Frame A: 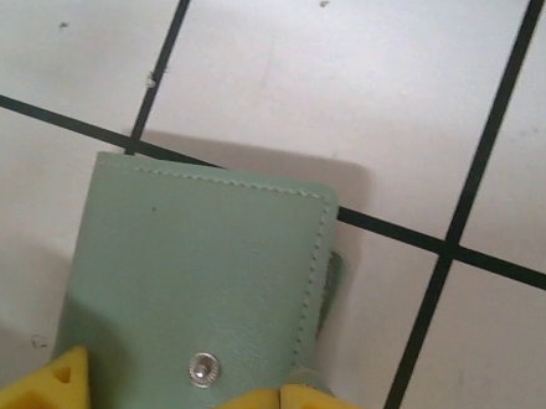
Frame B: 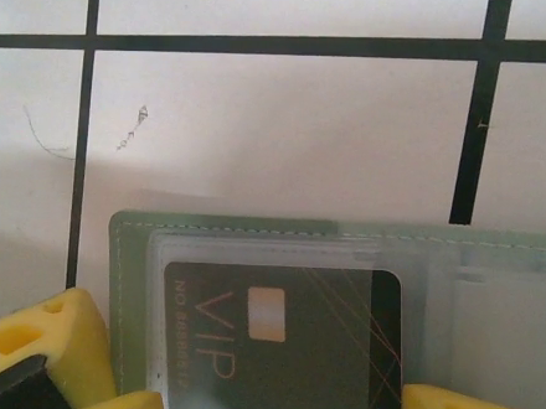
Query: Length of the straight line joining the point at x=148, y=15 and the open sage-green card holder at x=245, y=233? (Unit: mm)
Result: 61
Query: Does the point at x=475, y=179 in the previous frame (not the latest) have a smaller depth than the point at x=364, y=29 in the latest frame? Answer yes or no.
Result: no
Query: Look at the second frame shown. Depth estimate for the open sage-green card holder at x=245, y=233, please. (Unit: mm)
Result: 109
